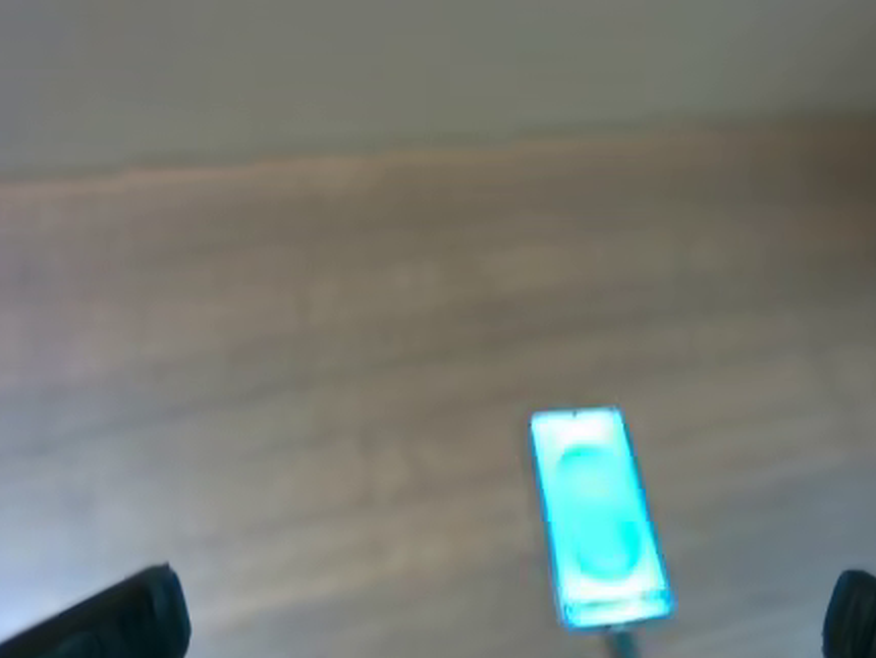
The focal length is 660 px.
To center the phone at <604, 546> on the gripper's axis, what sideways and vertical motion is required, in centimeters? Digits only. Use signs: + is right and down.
5.6, 21.8
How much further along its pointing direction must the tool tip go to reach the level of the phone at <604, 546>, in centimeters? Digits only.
26.1
